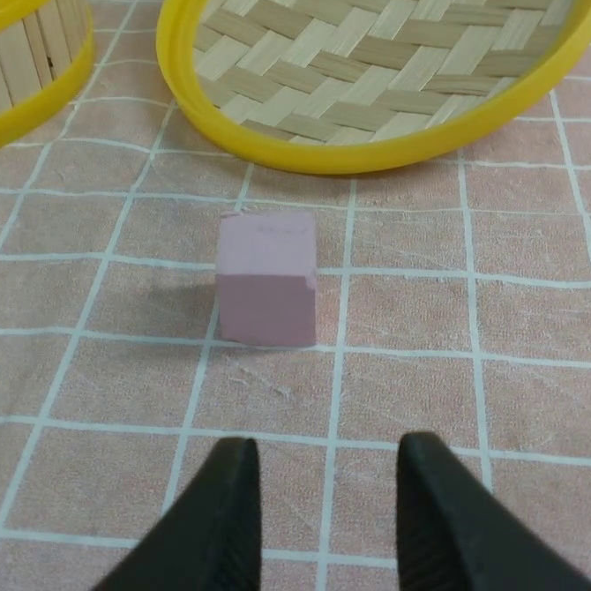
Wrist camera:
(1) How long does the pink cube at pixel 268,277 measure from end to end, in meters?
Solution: roughly 0.047 meters
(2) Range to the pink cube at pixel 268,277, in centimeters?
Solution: roughly 26.5 centimeters
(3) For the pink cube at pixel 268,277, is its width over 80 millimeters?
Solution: no
